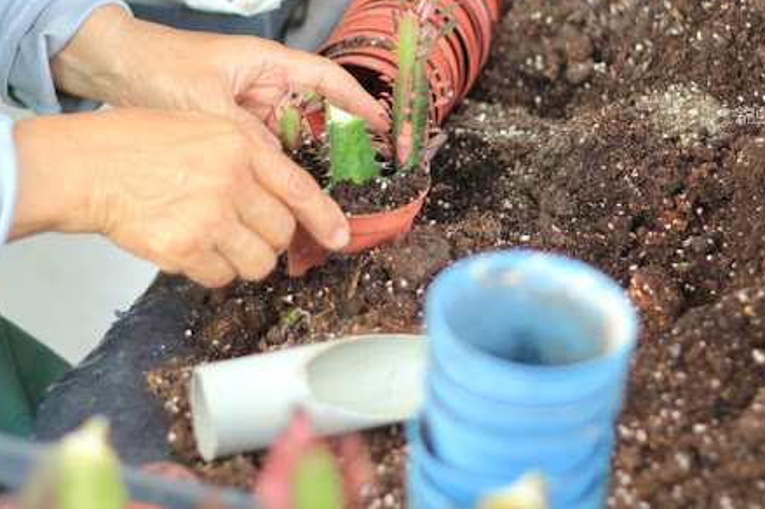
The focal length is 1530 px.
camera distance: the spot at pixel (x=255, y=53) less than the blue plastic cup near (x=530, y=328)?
no
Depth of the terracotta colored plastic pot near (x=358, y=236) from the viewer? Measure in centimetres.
88.9 cm
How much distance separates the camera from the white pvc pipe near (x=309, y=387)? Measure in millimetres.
783 mm
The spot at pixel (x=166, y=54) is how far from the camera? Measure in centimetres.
94.1 cm
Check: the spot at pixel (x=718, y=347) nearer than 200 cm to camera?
yes
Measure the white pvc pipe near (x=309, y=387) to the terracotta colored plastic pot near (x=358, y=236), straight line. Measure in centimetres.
13.0 cm
